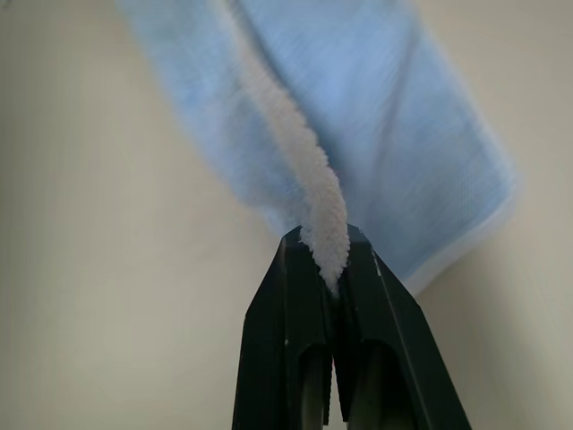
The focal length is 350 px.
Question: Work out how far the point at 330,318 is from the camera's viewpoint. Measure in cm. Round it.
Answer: Approximately 7 centimetres.

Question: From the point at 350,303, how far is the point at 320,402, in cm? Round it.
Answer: Approximately 2 centimetres.

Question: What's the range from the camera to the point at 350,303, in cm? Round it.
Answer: Approximately 6 centimetres.

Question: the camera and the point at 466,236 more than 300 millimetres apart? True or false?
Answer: False.

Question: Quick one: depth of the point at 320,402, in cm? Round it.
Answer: Approximately 6 centimetres.

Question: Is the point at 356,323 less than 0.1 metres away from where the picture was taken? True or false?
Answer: True.

